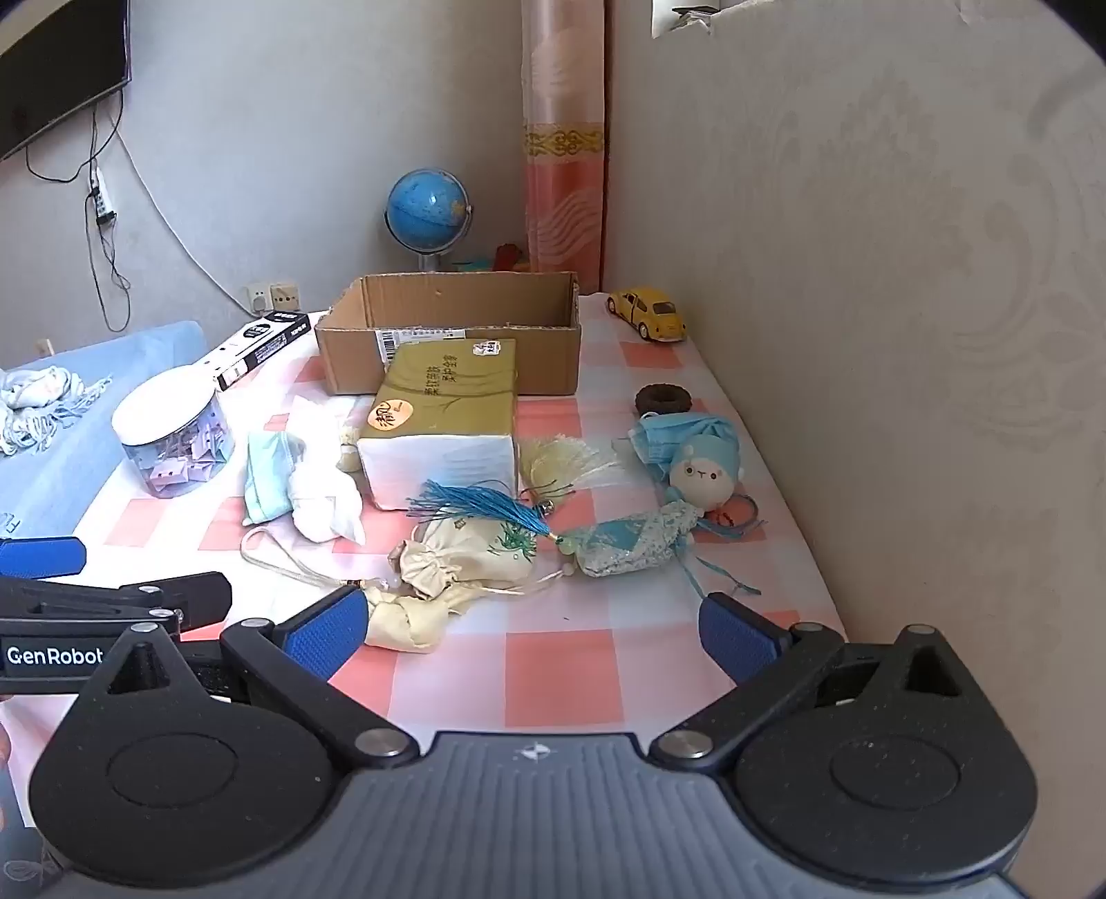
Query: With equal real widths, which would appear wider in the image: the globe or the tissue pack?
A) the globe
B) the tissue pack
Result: B
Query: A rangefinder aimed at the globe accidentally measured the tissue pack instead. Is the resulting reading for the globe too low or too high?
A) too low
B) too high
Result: A
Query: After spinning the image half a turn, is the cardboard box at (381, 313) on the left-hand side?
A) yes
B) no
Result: B
